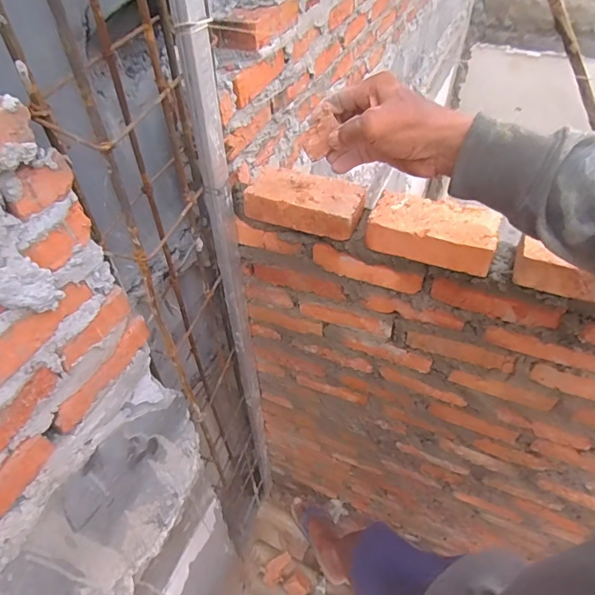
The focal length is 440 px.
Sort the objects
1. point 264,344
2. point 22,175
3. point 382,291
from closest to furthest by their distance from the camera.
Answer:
point 22,175 → point 382,291 → point 264,344

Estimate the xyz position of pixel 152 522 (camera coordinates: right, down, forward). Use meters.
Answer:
(-0.215, 0.333, 0.649)

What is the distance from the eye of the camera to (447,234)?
1.716ft

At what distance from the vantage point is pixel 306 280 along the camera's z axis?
0.665 meters

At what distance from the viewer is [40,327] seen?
1.410 feet

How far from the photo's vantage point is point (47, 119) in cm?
38.3

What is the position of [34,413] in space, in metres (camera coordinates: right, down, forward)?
(-0.266, 0.117, 0.444)

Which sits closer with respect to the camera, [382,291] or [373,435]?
[382,291]

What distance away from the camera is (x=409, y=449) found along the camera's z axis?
90.1 cm

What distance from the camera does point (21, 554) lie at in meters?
0.457

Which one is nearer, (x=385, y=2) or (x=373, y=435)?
(x=373, y=435)

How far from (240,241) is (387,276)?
225 mm

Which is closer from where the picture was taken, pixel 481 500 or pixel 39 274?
pixel 39 274

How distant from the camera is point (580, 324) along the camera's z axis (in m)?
0.519

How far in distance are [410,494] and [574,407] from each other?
0.551 m

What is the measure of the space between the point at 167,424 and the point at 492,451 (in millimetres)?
568

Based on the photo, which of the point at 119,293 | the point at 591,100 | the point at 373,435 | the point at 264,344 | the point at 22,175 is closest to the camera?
the point at 22,175

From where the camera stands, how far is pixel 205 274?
81.2 centimetres

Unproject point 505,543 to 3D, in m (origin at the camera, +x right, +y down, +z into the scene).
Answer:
(0.473, 0.560, 0.997)

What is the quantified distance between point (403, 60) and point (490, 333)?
1.042m

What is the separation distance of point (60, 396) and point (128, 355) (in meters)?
0.093

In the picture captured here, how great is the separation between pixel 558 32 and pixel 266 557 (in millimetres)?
2567

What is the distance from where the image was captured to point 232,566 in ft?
4.205
